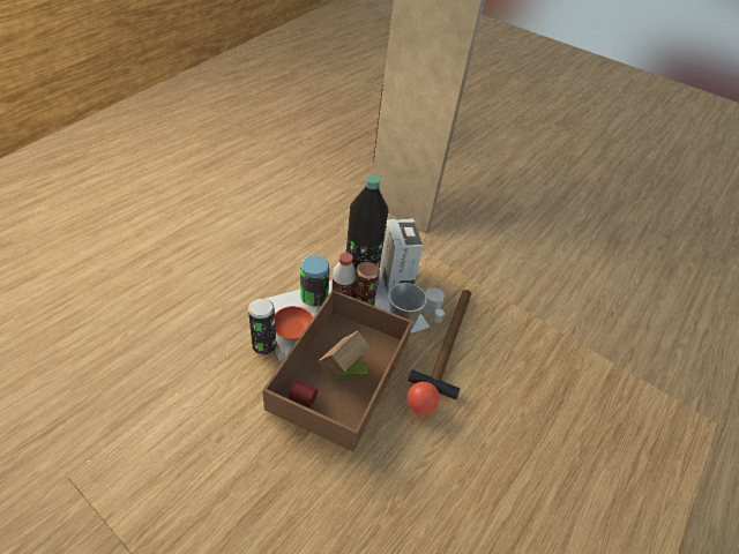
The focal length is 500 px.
[request] What's the depth of the hammer located at x=445, y=352 in this frame? A rough figure will do.
[reply] 1123 mm
[request] What's the depth of pixel x=271, y=352 in this frame? A rough figure will do.
[reply] 1107 mm
[request] What's the depth of the block located at x=344, y=354 in this frame? A rough figure will do.
[reply] 1020 mm
[request] What's the depth of the jar located at x=314, y=281 in this frame? A rough figure will do.
[reply] 1143 mm
[request] What's the depth of the ball located at x=423, y=398 in this frame? A rough figure will do.
[reply] 993 mm
[request] What's the depth of pixel x=723, y=374 in this frame? A rough figure will do.
[reply] 2086 mm
